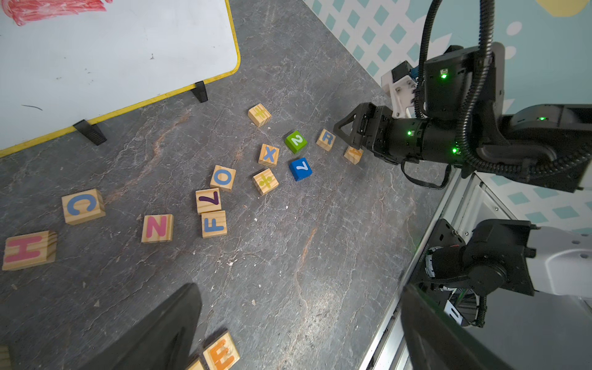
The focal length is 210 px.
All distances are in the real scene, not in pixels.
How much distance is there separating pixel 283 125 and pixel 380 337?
362 mm

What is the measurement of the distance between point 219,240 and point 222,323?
0.304 ft

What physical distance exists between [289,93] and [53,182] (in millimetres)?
369

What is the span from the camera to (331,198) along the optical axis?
14.63 inches

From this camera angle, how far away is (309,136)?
15.98 inches

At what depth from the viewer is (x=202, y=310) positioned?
25.3 centimetres

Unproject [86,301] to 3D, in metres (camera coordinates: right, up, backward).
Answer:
(-0.223, -0.121, -0.218)

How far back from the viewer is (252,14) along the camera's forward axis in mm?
480

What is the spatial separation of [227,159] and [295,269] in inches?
7.46

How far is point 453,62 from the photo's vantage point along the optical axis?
202mm

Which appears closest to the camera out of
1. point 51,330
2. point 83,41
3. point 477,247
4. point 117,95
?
point 51,330

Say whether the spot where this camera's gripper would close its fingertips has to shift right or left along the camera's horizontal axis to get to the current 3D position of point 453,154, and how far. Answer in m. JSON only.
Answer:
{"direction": "right", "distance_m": 0.187}

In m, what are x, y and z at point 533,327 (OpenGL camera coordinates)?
(0.479, -0.284, -0.421)

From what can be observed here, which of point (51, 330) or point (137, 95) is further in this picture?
point (137, 95)

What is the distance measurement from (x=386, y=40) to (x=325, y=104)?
25.9cm

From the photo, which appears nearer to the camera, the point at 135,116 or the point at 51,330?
the point at 51,330

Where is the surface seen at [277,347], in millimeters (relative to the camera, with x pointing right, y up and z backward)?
(-26, -199, -261)

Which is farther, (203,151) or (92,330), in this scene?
(203,151)

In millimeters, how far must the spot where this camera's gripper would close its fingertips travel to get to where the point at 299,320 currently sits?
226

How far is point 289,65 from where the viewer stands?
46.1cm

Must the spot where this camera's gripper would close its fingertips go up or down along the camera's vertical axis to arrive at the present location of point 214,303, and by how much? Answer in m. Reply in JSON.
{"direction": "down", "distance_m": 0.093}

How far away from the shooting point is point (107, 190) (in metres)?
0.260

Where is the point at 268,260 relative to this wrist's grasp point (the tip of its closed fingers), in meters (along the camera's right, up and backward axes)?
(-0.043, -0.058, -0.201)

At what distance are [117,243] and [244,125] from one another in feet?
0.766

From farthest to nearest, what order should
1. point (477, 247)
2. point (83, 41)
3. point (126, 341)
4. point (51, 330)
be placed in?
1. point (477, 247)
2. point (83, 41)
3. point (51, 330)
4. point (126, 341)

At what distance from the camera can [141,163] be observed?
284 mm

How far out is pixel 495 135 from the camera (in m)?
0.214
